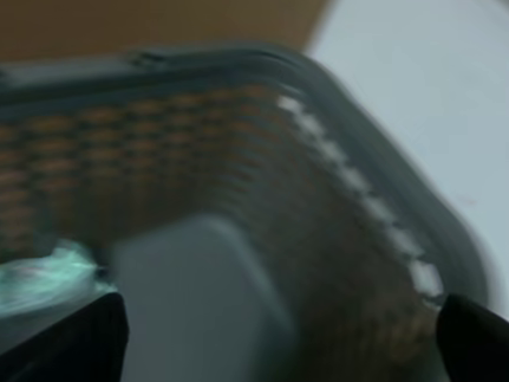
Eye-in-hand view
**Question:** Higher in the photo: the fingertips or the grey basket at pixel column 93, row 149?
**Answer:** The grey basket at pixel column 93, row 149

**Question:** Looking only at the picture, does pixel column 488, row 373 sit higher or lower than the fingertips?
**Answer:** Lower

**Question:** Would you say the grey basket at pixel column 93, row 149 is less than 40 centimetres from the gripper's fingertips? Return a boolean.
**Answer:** True

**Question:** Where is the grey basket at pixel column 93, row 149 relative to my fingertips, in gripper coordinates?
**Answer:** 15.7 centimetres left / 4.7 centimetres down / 22.7 centimetres forward

